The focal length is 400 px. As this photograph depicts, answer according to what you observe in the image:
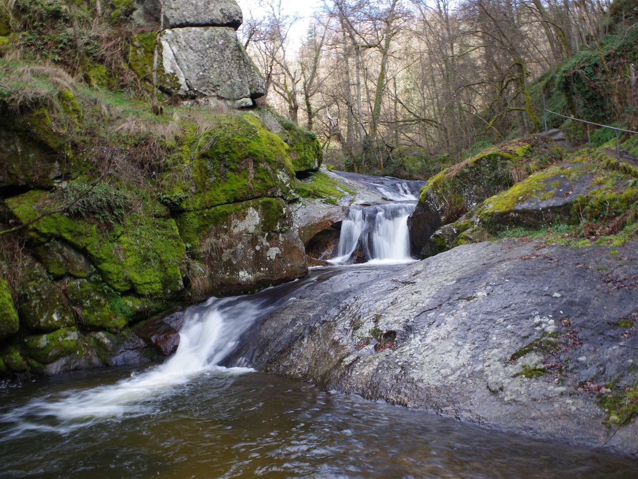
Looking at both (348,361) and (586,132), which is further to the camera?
(586,132)

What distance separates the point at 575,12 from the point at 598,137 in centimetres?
765

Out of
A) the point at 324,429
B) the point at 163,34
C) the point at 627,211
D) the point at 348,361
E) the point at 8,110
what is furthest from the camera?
the point at 163,34

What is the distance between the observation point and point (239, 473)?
3.32 m

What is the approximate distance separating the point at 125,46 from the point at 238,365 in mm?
11250

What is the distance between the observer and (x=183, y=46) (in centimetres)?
1328

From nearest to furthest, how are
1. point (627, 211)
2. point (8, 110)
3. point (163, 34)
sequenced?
point (627, 211), point (8, 110), point (163, 34)

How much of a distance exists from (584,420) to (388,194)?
12.7m

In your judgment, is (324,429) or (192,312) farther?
(192,312)

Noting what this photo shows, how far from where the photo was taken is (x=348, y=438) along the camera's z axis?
3794 mm

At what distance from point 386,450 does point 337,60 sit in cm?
2619

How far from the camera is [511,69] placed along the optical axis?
48.8ft

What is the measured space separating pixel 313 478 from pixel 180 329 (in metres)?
5.33

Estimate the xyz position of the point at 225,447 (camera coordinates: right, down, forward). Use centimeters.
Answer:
(-89, 199, 379)

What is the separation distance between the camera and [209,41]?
13767 millimetres

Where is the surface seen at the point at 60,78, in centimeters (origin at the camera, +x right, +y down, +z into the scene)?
(-636, -397, 981)

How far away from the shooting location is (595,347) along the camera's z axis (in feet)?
12.8

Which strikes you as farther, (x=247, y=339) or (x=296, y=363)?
(x=247, y=339)

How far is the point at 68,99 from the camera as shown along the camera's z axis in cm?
834

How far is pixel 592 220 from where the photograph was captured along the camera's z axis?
22.2ft

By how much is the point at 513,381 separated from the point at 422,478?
1.55 metres

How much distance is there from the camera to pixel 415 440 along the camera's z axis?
367 centimetres

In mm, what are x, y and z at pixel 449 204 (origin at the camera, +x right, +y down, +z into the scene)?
(3210, -851, 9655)
